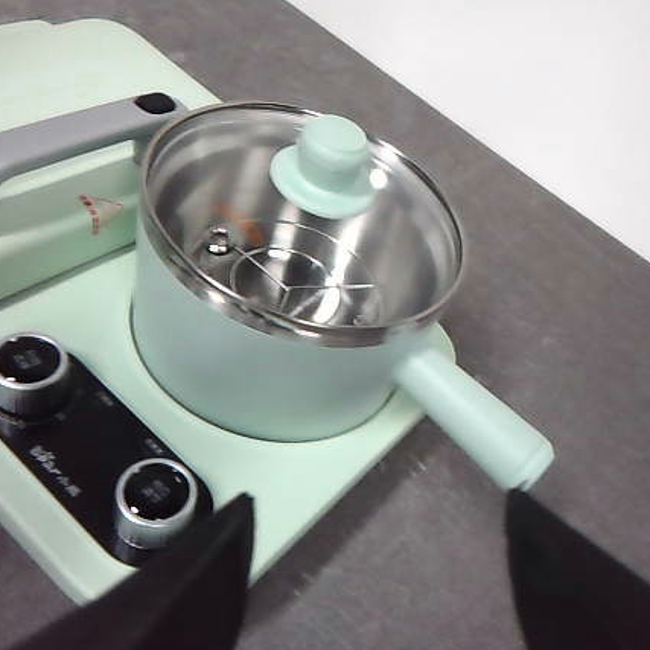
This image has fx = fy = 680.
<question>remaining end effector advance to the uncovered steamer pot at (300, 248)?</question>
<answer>27.1 centimetres</answer>
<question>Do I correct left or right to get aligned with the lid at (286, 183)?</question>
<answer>left</answer>
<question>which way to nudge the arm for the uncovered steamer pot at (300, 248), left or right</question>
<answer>left</answer>
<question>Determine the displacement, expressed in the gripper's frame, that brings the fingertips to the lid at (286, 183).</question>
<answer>left: 4.3 centimetres, then up: 2.9 centimetres, then forward: 22.0 centimetres</answer>
